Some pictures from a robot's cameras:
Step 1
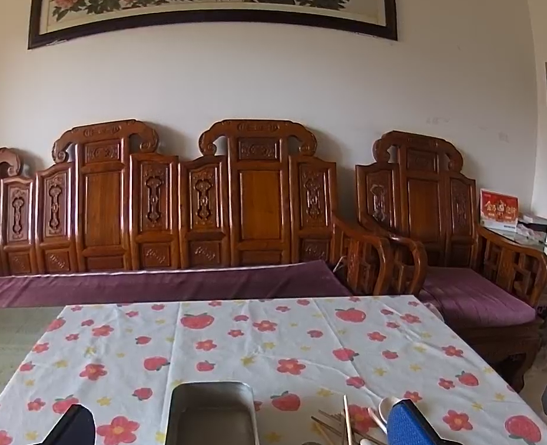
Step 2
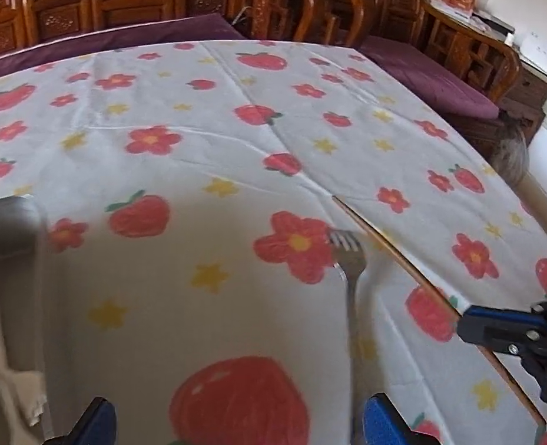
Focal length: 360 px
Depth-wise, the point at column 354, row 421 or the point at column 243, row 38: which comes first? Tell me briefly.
I'd say the point at column 354, row 421.
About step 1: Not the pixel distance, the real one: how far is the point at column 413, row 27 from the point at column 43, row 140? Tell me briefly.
About 1.94 m, straight-line.
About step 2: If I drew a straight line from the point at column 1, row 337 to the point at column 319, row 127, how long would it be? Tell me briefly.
0.37 m
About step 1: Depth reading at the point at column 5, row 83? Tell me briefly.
Its depth is about 1.40 m.
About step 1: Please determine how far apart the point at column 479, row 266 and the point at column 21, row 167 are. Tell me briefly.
It's about 2.36 m.
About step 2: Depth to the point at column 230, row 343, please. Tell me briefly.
I'd say 0.21 m.
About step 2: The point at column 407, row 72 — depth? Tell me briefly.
Estimated at 0.95 m.
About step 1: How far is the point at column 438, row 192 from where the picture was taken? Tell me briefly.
It's about 1.72 m away.
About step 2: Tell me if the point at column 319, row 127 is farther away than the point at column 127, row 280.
yes
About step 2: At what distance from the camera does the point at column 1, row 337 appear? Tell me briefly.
Looks like 0.17 m.
